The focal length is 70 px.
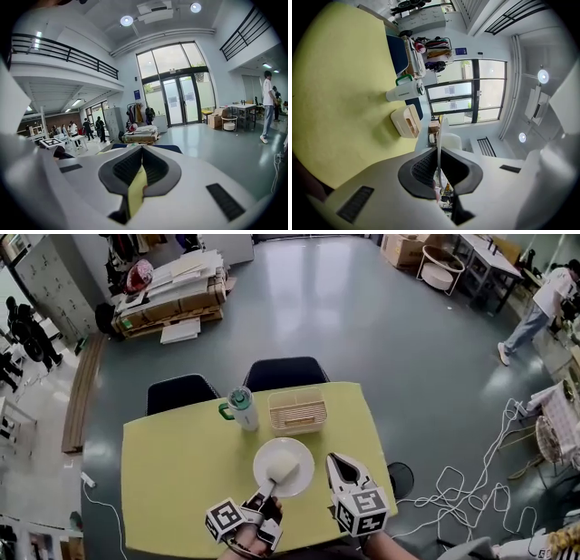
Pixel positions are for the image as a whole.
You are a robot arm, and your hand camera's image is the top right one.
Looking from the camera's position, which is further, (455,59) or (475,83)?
(475,83)

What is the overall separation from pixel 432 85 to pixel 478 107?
273.0cm

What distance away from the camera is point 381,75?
314 mm

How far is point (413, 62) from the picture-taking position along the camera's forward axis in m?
1.523

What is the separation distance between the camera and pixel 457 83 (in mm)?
2990

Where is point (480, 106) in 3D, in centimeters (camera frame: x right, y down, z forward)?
(249.2, -45.0, 348.2)

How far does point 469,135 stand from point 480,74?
12.165 feet

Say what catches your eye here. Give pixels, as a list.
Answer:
- plate [439, 135]

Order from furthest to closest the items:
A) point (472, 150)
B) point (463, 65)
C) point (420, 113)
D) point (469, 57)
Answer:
point (472, 150), point (463, 65), point (469, 57), point (420, 113)

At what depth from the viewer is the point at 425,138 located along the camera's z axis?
2775 millimetres

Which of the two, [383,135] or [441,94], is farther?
[441,94]

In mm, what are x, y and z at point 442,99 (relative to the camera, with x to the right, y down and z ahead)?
(317, -762, 3483)

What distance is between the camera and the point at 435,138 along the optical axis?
3279 mm

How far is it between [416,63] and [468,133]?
4459mm

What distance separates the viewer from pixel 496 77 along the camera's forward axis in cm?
257.7

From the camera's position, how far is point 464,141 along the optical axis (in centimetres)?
451.4

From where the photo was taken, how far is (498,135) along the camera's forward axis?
3984 mm

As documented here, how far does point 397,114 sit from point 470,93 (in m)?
3.583
